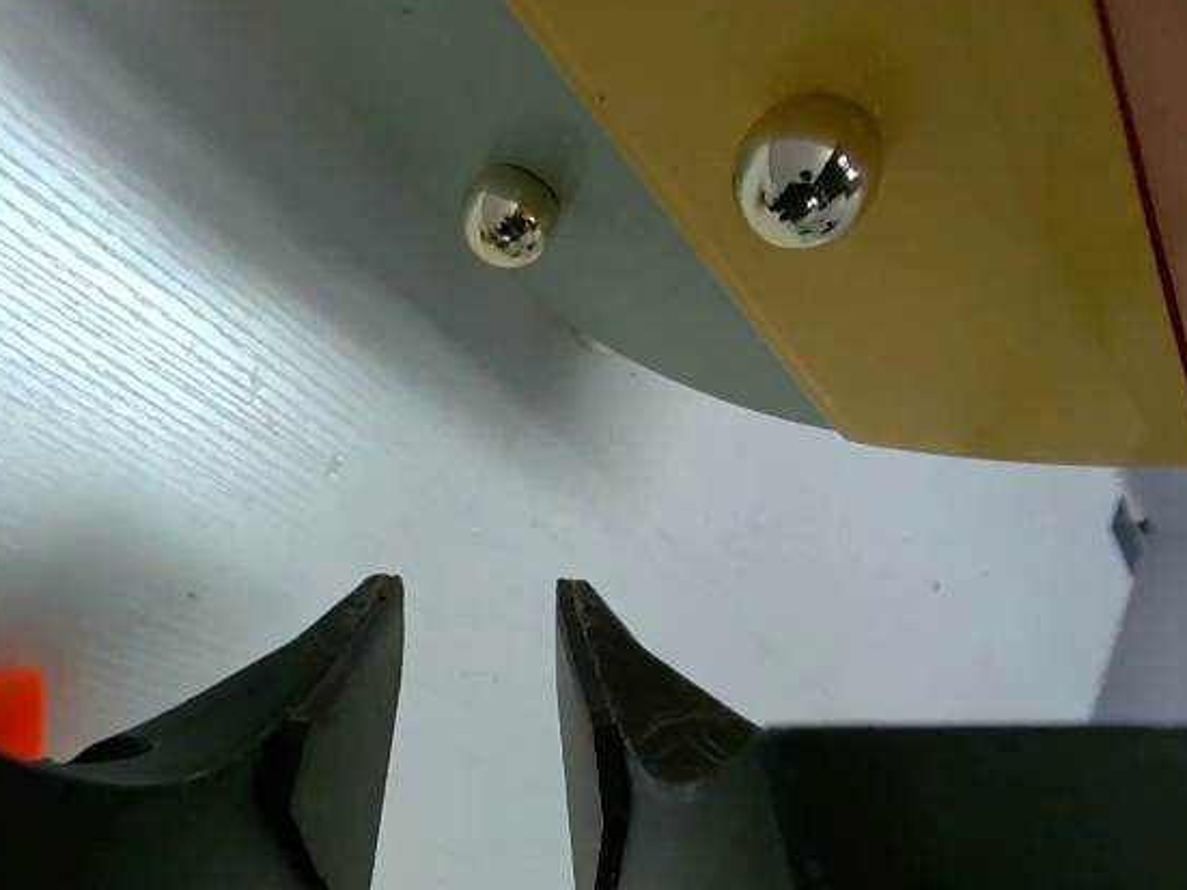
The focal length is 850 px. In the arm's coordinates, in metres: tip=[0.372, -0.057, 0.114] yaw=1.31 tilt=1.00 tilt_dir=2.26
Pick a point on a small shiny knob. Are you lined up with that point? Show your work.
Small shiny knob: pixel (808, 164)
Where the gripper would land, going straight down: (233, 526)
Gap right in the picture: about 0.028 m
Gap up in the picture: about 0.070 m
Picture right, in the arm's axes = (cos(yaw), sin(yaw)) = (cos(1.31), sin(1.31)) = (0.258, 0.966)
Picture up, in the arm's axes = (-sin(yaw), cos(yaw)) = (-0.966, 0.258)
Move = gap right * picture right + gap up * picture up = 0.028 * (0.258, 0.966) + 0.070 * (-0.966, 0.258) = (-0.060, 0.045) m
Target = tip + move = (0.372, -0.057) + (-0.060, 0.045) = (0.312, -0.012) m
Length of the move = sqrt((-0.060)^2 + 0.045^2) = 0.075 m
Lined up (within 0.02 m)? 0.075 >= 0.02, so no
